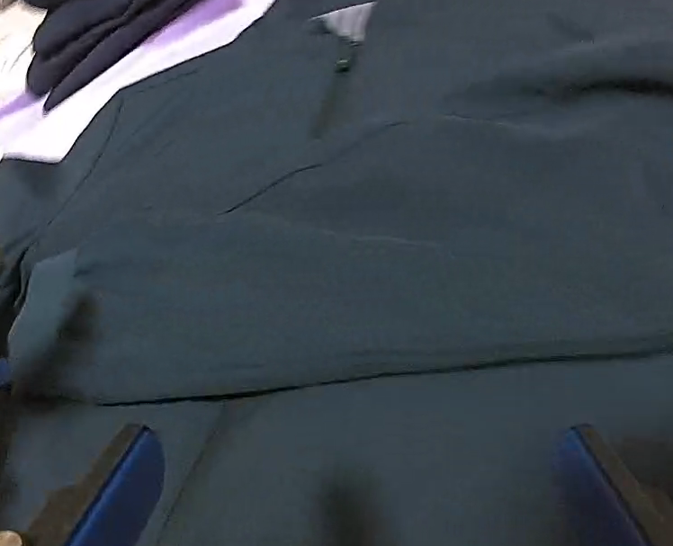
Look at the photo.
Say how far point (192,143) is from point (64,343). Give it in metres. Best guess: 0.158 m.
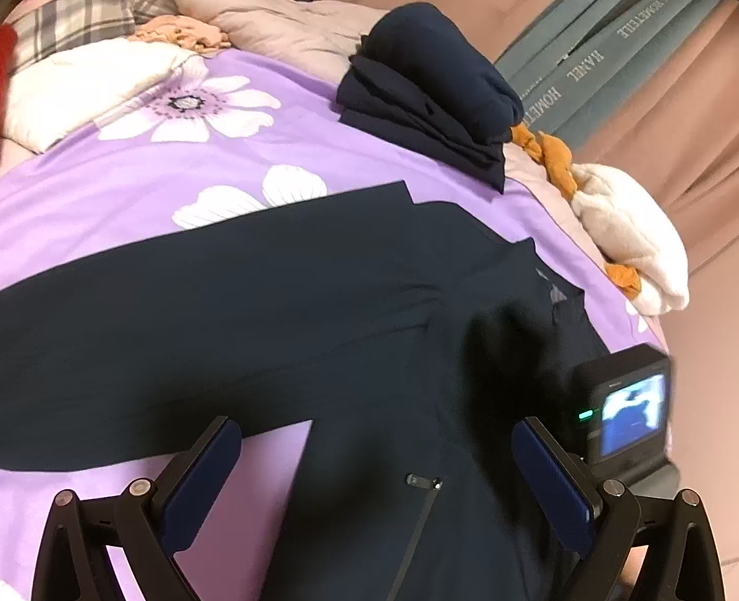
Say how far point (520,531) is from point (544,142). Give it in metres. Best guess: 0.893 m.
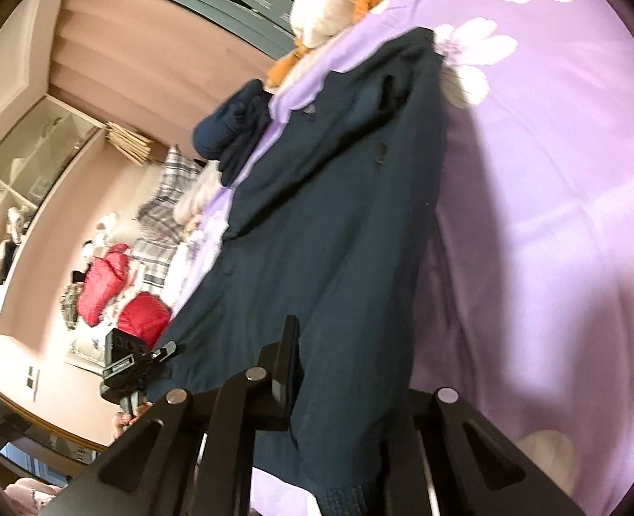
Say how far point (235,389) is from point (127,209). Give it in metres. Best guess: 1.782 m.
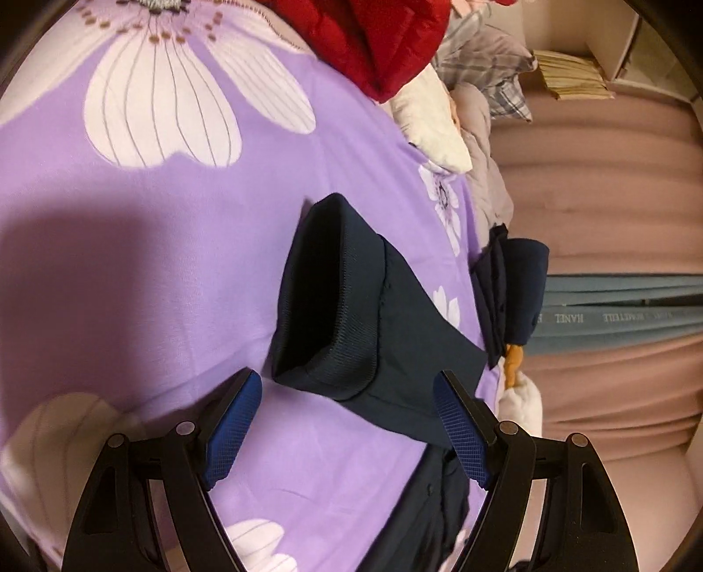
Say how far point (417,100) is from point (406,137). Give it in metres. Best guess: 0.069 m.
